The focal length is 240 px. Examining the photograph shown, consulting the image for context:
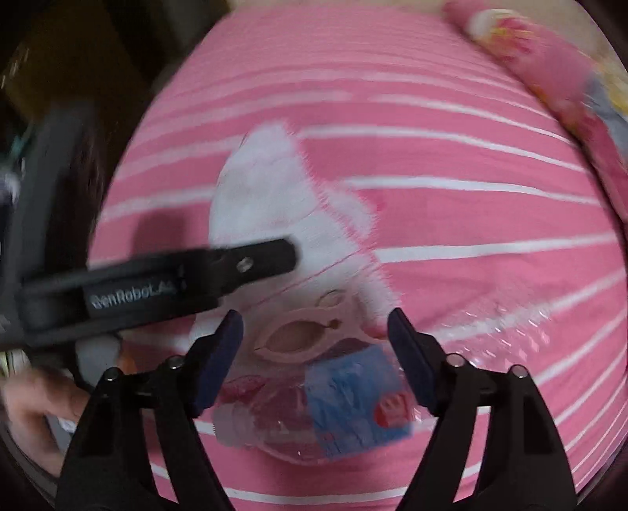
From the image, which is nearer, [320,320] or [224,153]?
[320,320]

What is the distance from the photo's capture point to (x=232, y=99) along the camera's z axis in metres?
0.264

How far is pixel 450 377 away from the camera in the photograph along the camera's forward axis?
0.199ft

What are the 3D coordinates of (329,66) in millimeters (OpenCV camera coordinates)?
(22, -279, 284)

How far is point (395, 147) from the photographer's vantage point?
21.1 centimetres

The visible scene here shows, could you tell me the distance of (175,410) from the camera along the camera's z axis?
0.047 m

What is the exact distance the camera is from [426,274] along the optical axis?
167mm

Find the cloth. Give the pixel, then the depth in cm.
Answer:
(271, 188), 15.6 cm

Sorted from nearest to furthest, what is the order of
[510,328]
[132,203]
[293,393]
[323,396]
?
[323,396] < [293,393] < [510,328] < [132,203]

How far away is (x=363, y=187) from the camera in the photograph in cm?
19.5

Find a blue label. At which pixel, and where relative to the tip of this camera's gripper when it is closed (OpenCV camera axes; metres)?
[353, 401], offset (0.018, 0.036, -0.028)

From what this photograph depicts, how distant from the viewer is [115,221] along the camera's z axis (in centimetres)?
20.6

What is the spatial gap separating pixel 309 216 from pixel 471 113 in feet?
0.927

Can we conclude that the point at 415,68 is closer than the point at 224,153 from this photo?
No

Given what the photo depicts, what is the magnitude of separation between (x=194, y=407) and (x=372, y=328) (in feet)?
0.381

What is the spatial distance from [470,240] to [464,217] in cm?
2.2

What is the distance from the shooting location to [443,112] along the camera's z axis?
0.771ft

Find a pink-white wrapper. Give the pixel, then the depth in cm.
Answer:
(298, 333), 13.1 cm

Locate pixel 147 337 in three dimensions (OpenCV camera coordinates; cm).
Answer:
(-14.0, 7.0, 15.8)

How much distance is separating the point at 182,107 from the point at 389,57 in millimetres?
348
